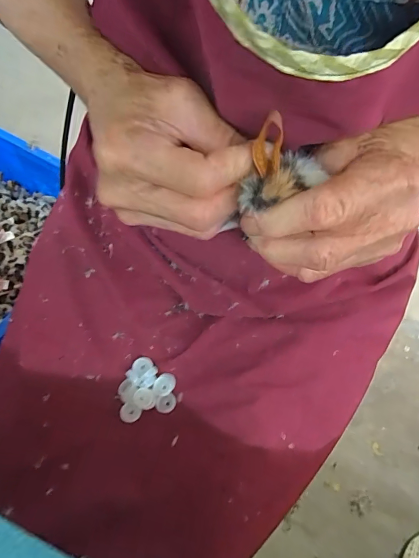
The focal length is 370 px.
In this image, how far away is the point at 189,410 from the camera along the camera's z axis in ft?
1.038

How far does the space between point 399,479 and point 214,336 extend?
0.738 m

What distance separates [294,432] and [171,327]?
0.138 metres

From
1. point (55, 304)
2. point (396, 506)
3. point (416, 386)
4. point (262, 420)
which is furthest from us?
point (416, 386)

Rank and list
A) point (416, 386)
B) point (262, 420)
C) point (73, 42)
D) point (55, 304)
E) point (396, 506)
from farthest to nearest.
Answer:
point (416, 386) → point (396, 506) → point (55, 304) → point (262, 420) → point (73, 42)

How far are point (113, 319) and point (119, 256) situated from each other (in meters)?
0.058

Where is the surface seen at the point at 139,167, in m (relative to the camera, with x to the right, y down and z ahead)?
(-0.032, -0.051, 0.171)

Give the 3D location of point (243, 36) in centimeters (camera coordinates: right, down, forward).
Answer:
(1.2, -8.6, 13.1)

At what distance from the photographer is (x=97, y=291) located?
328mm

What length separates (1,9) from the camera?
0.857 feet

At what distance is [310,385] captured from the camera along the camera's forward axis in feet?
1.000

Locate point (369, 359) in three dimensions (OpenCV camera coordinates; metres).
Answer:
(0.141, 0.072, 0.328)

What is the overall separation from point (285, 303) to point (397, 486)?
28.99 inches

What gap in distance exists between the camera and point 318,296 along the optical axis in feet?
0.990

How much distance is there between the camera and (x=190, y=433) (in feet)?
1.001

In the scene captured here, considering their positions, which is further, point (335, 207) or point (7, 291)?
point (7, 291)

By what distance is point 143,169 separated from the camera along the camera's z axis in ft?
0.562

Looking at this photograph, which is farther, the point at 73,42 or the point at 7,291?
the point at 7,291

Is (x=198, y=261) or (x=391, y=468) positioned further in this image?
(x=391, y=468)

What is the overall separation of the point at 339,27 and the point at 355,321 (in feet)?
0.706

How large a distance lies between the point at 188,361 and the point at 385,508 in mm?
721

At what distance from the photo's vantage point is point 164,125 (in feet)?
0.620

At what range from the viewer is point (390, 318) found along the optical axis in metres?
0.329
